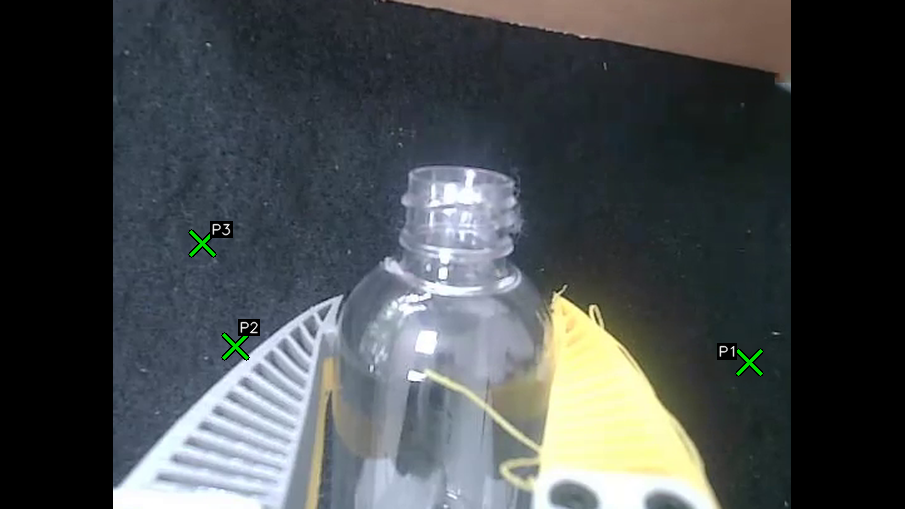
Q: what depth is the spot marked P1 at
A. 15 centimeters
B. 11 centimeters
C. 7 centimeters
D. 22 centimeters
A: A
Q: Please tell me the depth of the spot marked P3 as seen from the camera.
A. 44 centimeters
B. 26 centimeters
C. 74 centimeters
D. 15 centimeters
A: D
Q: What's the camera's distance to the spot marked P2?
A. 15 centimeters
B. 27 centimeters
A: A
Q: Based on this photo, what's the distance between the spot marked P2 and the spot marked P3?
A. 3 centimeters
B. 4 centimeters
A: A
